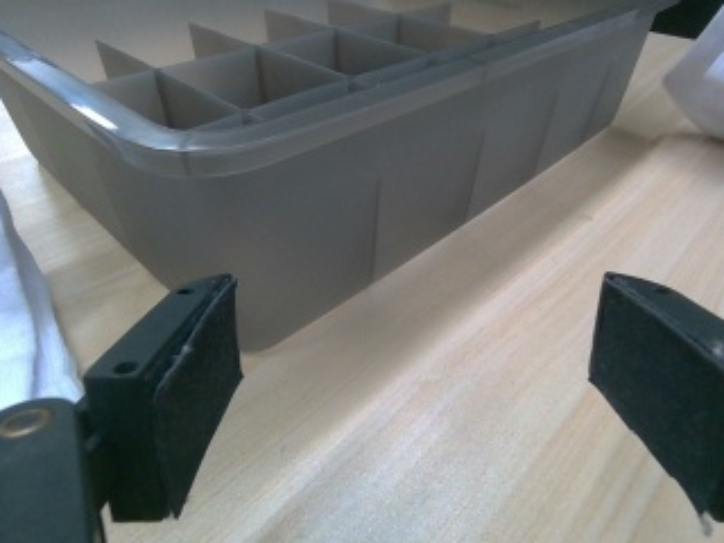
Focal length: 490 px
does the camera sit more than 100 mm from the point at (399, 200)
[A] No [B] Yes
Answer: B
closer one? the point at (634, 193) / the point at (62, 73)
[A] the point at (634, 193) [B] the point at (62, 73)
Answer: B
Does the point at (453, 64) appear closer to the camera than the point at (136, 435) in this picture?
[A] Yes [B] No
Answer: B
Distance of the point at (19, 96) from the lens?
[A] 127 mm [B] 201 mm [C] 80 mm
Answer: B
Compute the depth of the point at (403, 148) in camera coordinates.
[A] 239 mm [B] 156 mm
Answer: B
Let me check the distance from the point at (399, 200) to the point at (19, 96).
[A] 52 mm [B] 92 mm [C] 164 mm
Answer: C
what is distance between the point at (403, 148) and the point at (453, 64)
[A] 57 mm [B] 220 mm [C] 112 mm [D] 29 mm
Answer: D
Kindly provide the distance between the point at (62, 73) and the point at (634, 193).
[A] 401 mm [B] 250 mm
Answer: B
